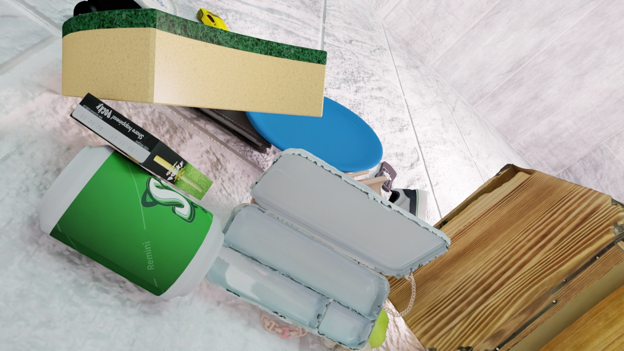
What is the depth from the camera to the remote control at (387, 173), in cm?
100.2
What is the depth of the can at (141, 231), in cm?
39.4
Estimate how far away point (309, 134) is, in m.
0.676
